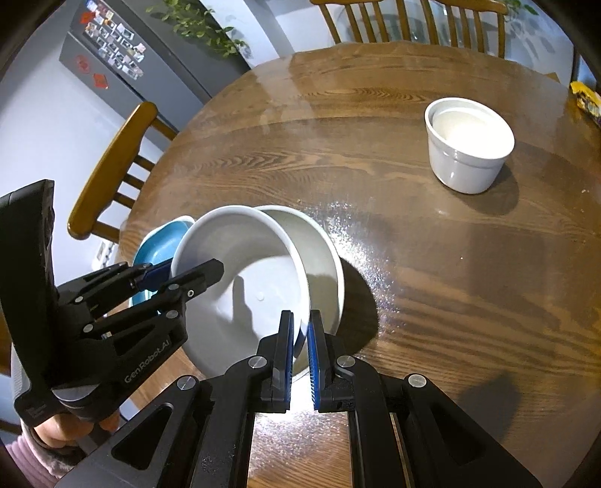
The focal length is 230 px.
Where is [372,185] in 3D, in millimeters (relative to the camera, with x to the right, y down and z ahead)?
(75, -72, 216)

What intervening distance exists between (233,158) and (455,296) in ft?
1.11

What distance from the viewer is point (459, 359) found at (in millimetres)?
134

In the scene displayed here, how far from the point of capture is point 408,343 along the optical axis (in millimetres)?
156

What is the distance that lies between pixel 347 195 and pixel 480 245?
0.14 meters

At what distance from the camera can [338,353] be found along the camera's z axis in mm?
85

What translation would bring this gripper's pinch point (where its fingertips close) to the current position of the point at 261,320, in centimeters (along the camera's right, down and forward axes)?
(-2.9, 1.1, 3.9)

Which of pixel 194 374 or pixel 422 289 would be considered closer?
pixel 422 289

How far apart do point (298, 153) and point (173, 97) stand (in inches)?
47.72

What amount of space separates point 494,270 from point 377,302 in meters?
0.11

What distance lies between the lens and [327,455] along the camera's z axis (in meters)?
0.14

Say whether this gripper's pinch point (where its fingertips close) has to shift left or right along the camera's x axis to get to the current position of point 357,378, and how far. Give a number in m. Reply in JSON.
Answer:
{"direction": "right", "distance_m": 0.019}

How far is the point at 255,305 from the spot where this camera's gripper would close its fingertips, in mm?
53

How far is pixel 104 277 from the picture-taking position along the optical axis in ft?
0.43

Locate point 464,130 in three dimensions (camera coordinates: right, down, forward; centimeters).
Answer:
(16.1, -12.3, 15.6)

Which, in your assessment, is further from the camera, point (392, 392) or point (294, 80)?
point (294, 80)

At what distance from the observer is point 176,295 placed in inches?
4.75

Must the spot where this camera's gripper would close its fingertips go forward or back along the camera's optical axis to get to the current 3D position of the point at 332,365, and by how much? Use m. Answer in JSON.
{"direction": "back", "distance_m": 0.051}

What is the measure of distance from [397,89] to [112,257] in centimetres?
175.6

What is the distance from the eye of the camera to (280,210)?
164 mm

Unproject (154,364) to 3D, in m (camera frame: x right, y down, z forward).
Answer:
(-0.067, 0.050, 0.084)

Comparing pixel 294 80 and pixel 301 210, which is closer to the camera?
pixel 301 210

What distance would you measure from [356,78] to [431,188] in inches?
10.24

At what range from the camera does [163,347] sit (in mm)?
90

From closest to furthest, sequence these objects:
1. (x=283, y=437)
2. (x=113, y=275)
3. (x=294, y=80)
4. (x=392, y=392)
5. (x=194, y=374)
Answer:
1. (x=392, y=392)
2. (x=113, y=275)
3. (x=283, y=437)
4. (x=194, y=374)
5. (x=294, y=80)

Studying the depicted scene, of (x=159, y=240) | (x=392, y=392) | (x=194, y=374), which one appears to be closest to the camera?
(x=392, y=392)

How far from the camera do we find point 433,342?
0.486 feet
